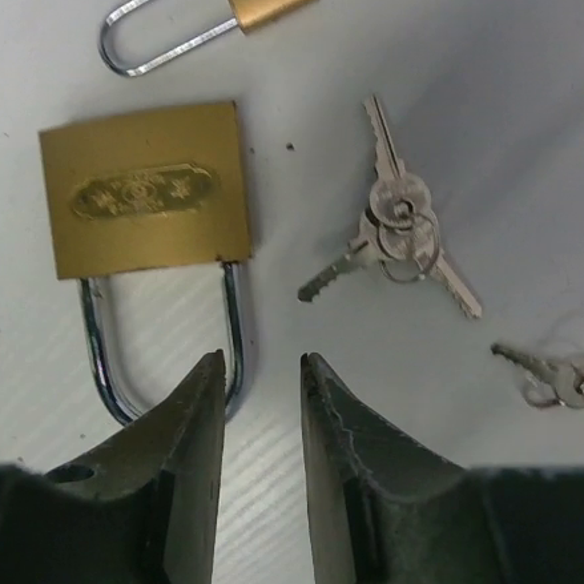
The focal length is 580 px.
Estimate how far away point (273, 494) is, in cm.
19.9
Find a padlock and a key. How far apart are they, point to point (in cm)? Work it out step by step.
Padlock: pixel (143, 169), depth ≈ 18.2 cm
Key: pixel (566, 373), depth ≈ 18.0 cm
Offset across the image ≈ 14.8 cm
Depth offset = 18.2 − 18.0 = 0.2 cm
Distance = √(offset across the image² + depth offset²) = √(14.8² + 0.2²) = 14.8 cm
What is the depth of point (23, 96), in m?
0.20
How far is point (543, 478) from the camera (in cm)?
3.4
